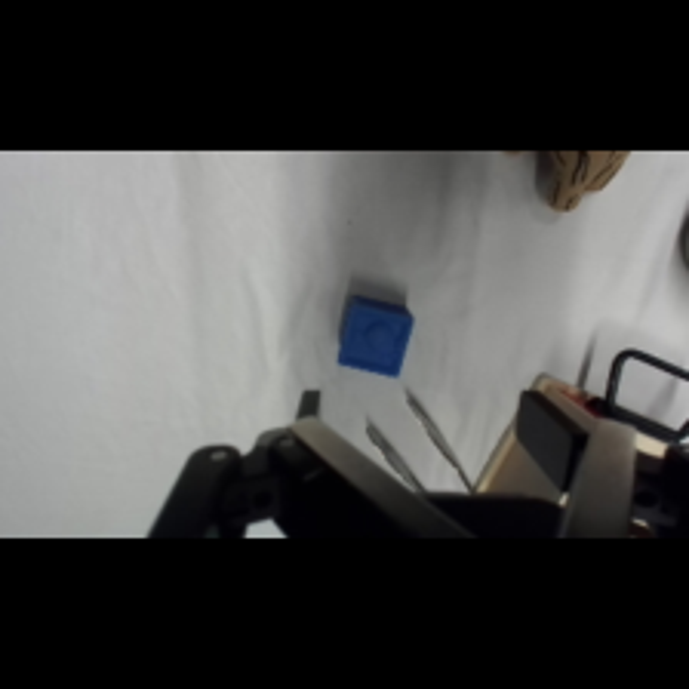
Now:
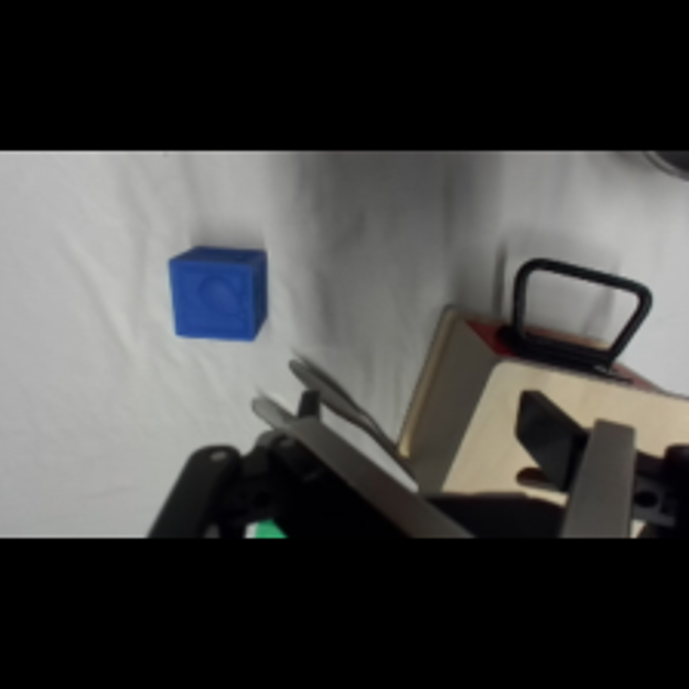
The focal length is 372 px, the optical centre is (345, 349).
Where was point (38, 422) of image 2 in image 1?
[169, 417]
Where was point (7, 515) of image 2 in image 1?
[106, 498]
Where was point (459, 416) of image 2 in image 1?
hidden
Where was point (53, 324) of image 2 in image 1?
[215, 336]
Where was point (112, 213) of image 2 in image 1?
[294, 259]
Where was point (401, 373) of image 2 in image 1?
[491, 424]
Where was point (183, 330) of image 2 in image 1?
[343, 359]
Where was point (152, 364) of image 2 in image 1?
[284, 382]
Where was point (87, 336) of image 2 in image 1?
[239, 351]
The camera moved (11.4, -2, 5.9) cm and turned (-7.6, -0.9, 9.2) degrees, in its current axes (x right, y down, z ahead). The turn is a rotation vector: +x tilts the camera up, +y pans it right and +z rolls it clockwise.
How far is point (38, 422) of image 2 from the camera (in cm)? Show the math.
Same point in image 1: (169, 417)
Lens distortion: small
Corrected for the turn = (169, 417) rotated by (7.6, 0.9, -9.2) degrees = (188, 393)
Shift in x = 188 - 38 = 150 px
Pixels from centre = 188 - 345 = -157 px
Depth = (focal length * move right - pixels from centre * move ahead) / shift = (372 * 11.4 - (-157) * 5.9) / 150 = (4240.8 - (-926.3)) / 150 = 5167.1 / 150 = 34.4 cm
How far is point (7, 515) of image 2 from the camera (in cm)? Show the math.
Same point in image 1: (106, 498)
Lens distortion: small
Corrected for the turn = (106, 498) rotated by (7.6, 0.9, -9.2) degrees = (147, 476)
Shift in x = 147 - 7 = 140 px
Pixels from centre = 147 - 345 = -198 px
Depth = (focal length * move right - pixels from centre * move ahead) / shift = (372 * 11.4 - (-198) * 5.9) / 140 = (4240.8 - (-1168.2)) / 140 = 5409 / 140 = 38.6 cm
